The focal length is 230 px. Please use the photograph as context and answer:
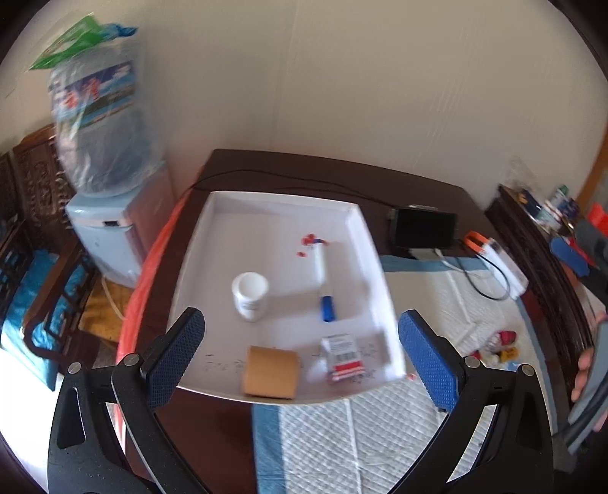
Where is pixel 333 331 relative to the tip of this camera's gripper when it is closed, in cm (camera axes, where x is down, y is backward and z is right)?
(6.7, -14.2, 3.9)

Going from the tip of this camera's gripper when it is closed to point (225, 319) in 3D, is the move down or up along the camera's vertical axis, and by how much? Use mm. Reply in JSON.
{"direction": "down", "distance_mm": 49}

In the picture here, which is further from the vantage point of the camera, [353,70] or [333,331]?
[353,70]

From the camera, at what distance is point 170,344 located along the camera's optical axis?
0.076 metres

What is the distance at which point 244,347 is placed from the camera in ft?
0.793

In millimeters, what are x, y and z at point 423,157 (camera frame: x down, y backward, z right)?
(-291, -635, 392)

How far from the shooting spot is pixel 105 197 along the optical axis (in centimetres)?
40.9

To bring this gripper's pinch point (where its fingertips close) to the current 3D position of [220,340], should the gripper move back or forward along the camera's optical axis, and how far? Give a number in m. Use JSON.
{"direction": "forward", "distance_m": 0.111}

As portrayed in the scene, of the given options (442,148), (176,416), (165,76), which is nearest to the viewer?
(176,416)

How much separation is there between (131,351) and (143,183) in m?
0.432

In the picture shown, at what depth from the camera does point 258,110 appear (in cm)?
53.1

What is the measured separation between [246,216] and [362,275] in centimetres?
21.2

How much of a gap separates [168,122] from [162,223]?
29.9cm

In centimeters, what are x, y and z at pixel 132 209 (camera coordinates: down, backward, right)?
(-9.3, -44.4, -39.8)

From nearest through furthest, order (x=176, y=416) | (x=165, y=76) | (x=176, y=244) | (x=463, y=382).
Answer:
1. (x=463, y=382)
2. (x=176, y=416)
3. (x=176, y=244)
4. (x=165, y=76)

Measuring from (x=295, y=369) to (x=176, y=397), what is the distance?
13.7cm

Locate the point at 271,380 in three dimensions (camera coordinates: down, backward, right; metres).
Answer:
(0.116, -0.182, -0.026)

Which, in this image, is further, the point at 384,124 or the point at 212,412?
the point at 384,124

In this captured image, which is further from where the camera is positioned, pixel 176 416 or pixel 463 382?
pixel 176 416

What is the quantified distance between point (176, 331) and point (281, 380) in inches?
5.25

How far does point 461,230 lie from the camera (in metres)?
0.484

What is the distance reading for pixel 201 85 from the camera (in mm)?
456

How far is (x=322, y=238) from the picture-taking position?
0.380 meters

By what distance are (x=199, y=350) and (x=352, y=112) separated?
0.624 meters

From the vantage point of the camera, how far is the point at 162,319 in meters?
0.244

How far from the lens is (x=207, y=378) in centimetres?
20.8

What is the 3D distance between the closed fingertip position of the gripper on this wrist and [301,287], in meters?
0.181
